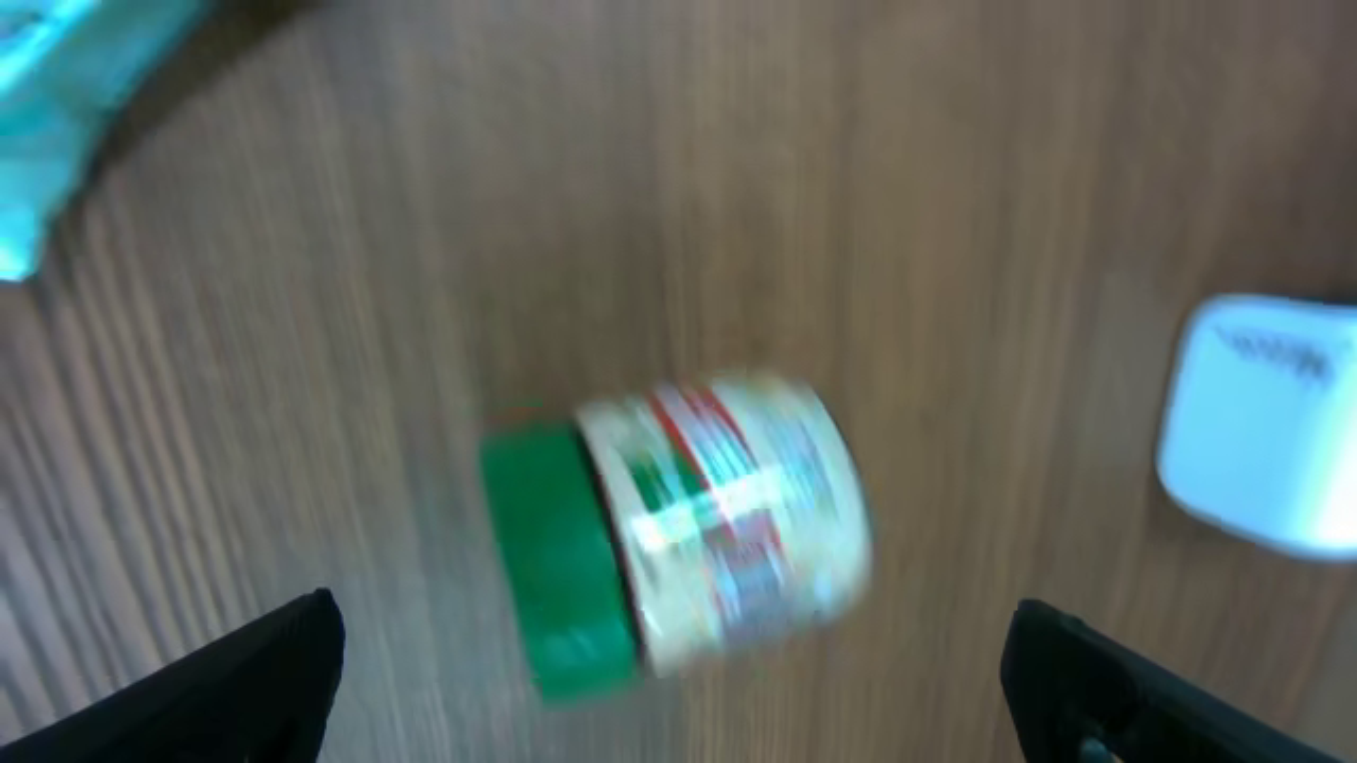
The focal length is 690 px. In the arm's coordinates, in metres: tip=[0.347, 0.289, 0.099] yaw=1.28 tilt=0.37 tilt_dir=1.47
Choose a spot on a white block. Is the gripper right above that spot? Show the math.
White block: at (1262, 458)
Going straight down, the gripper lands at: (532, 372)
Gap right in the image ~ 0.256 m
Gap up in the image ~ -0.049 m
Image right, in the arm's axes = (cos(yaw), sin(yaw)) = (cos(1.28), sin(1.28)) = (0.287, 0.958)
Image up, in the arm's axes = (-sin(yaw), cos(yaw)) = (-0.958, 0.287)
Move = gap right * image right + gap up * image up = 0.256 * (0.287, 0.958) + (-0.049) * (-0.958, 0.287) = (0.120, 0.231) m
Goal = tip + move = (0.347, 0.289) + (0.120, 0.231) = (0.467, 0.520) m
Length of the move = sqrt(0.120**2 + 0.231**2) = 0.260 m
Lined up (within 0.02 m)? 0.260 >= 0.02, so no
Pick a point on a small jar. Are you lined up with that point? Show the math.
Small jar: at (690, 545)
Going straight down, the gripper lands at: (532, 372)
Gap right in the image ~ 0.022 m
Gap up in the image ~ -0.021 m
Image right, in the arm's axes = (cos(yaw), sin(yaw)) = (cos(1.28), sin(1.28)) = (0.287, 0.958)
Image up, in the arm's axes = (-sin(yaw), cos(yaw)) = (-0.958, 0.287)
Move = gap right * image right + gap up * image up = 0.022 * (0.287, 0.958) + (-0.021) * (-0.958, 0.287) = (0.026, 0.015) m
Goal = tip + move = (0.347, 0.289) + (0.026, 0.015) = (0.373, 0.304) m
Length of the move = sqrt(0.026**2 + 0.015**2) = 0.030 m
Lined up (within 0.02 m)? 0.030 >= 0.02, so no
